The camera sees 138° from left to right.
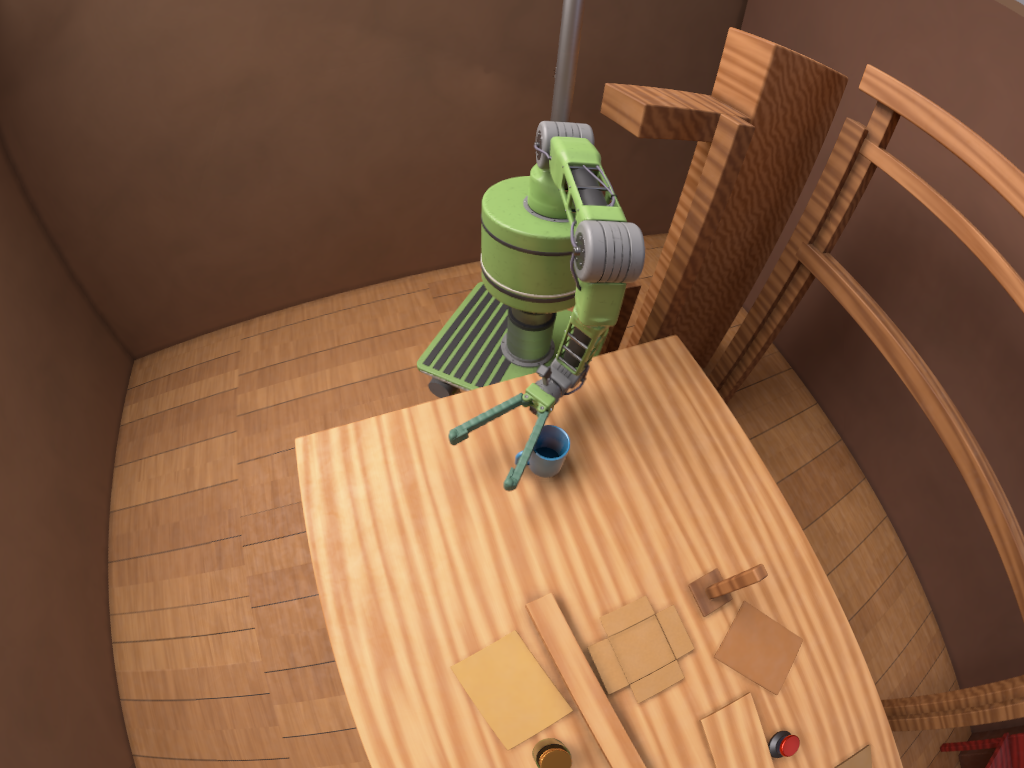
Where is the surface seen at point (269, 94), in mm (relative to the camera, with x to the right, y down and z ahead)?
(-1074, -1283, 1352)

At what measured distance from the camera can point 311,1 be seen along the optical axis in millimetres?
1094

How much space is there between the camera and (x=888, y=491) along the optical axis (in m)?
1.670

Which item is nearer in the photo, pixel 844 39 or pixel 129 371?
pixel 844 39

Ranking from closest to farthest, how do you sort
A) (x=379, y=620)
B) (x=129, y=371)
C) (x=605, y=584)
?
(x=379, y=620) < (x=605, y=584) < (x=129, y=371)

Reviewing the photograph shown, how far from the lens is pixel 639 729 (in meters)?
0.652

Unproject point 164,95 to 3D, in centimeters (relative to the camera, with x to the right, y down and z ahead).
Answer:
(-151.8, -126.0, 109.1)

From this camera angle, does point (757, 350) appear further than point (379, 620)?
Yes

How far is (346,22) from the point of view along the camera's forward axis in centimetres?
123.6

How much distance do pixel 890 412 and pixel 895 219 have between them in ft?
3.279

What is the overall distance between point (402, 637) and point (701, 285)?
1575mm

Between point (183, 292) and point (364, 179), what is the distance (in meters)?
1.255

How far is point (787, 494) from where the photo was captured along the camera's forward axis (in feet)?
5.825

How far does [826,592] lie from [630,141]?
2.499 metres

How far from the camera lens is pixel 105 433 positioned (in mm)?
1585

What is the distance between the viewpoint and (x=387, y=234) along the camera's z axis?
87.69 inches

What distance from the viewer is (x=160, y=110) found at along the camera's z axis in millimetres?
1131

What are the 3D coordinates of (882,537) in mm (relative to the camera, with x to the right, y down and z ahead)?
(2059, 853, 1606)

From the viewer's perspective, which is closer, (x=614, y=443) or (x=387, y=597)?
(x=387, y=597)

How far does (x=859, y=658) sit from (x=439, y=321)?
2.360 metres

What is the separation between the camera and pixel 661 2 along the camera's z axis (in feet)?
4.942

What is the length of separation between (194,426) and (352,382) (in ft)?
3.092

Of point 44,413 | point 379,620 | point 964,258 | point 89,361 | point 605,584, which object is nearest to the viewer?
point 379,620
